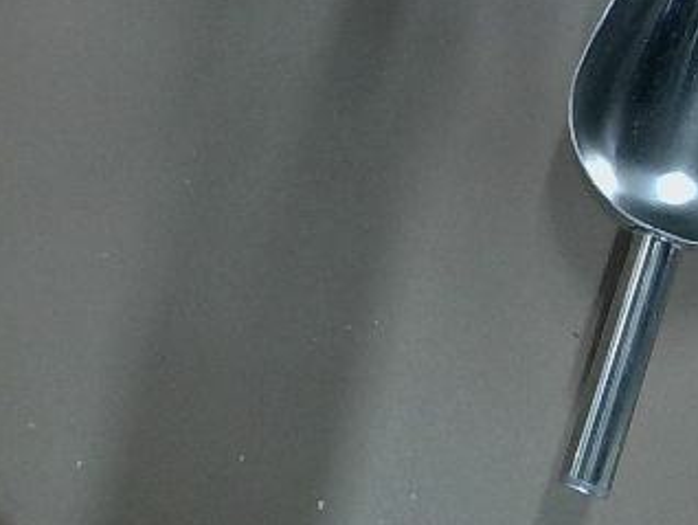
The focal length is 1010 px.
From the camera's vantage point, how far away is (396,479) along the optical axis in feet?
1.345

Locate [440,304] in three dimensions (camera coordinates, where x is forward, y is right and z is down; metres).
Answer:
(0.408, 0.037, 0.017)

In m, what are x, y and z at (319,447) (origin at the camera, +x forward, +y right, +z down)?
(0.414, -0.011, 0.073)

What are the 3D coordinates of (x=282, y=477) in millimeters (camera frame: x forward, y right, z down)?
(415, -26, 85)

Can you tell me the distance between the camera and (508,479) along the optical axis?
405mm

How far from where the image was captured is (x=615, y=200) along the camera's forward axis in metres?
0.358

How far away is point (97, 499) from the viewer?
1.392ft

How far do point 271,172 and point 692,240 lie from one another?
169 millimetres

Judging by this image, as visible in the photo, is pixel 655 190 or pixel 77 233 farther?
pixel 77 233

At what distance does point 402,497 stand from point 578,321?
98mm

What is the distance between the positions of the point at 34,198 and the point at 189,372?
0.094 meters

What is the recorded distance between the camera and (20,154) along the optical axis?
42.7 cm

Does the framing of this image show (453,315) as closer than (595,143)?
No

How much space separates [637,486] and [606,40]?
0.577 ft

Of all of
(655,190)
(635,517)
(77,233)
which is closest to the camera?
(655,190)

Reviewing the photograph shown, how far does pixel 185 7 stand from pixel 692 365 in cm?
25.1

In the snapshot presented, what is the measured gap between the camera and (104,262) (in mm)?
424

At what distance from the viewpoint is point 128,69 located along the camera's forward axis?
42.2 cm

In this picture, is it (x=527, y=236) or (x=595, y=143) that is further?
(x=527, y=236)

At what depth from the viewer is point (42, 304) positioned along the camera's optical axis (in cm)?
42.7

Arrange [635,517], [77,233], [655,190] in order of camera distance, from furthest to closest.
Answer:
1. [77,233]
2. [635,517]
3. [655,190]

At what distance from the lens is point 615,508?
1.312 ft

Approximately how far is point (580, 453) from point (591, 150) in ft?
0.356
